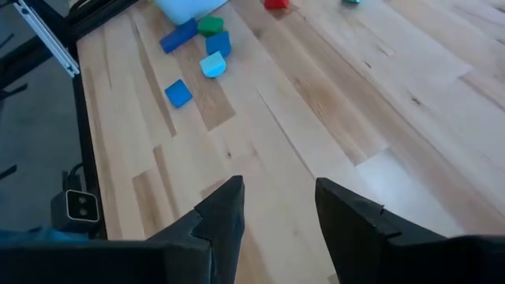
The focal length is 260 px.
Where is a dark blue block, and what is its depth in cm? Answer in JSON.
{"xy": [218, 43], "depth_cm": 39.9}
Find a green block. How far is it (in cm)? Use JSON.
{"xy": [211, 24], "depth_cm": 42.3}
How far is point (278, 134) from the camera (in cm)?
32.7
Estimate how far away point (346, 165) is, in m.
0.286
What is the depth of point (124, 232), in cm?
33.3
